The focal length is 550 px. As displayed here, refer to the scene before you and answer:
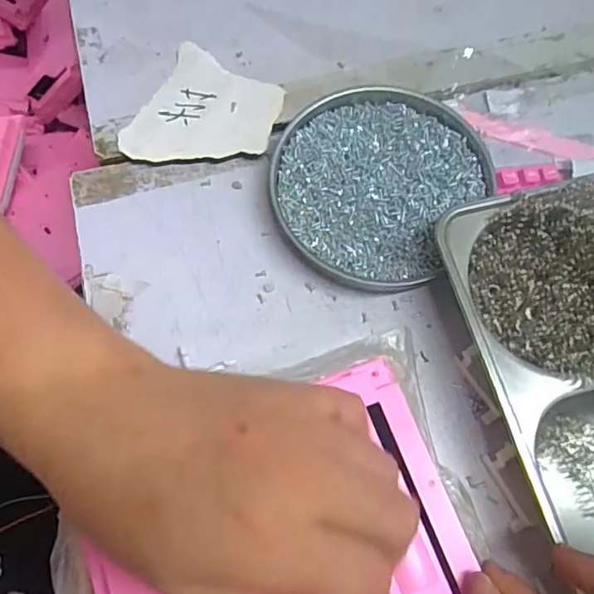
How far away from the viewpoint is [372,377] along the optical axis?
0.278 meters

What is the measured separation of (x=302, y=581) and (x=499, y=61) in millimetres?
369

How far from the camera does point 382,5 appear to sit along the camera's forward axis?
0.415 meters

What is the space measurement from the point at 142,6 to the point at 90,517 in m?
0.375

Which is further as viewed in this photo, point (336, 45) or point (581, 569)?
point (336, 45)

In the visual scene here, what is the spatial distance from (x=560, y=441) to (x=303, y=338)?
15.4 cm

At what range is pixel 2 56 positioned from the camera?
32.00 inches

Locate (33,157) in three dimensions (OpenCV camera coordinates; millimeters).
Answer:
(-371, -197, 777)

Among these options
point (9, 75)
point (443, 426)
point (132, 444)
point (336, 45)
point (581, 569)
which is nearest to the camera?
point (132, 444)

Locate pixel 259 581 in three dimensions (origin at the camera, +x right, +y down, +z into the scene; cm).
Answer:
(-1.2, 8.7, 17.0)

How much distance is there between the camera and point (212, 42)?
1.300 ft

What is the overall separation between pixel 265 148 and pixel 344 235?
0.080 meters

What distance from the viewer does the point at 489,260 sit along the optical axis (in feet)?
1.017

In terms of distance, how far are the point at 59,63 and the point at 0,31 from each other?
0.147 meters

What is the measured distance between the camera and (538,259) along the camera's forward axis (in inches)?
12.11

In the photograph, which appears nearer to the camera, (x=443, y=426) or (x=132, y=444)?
(x=132, y=444)

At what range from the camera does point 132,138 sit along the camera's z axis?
0.366 m

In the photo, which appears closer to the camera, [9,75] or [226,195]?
[226,195]

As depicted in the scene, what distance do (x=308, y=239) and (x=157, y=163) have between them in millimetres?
114

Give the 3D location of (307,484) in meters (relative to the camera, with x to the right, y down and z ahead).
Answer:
(0.003, 0.061, 0.179)

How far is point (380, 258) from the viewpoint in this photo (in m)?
0.342

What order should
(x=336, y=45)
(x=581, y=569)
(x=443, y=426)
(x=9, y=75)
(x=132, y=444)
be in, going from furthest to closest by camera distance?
(x=9, y=75)
(x=336, y=45)
(x=443, y=426)
(x=581, y=569)
(x=132, y=444)

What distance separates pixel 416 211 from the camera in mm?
352
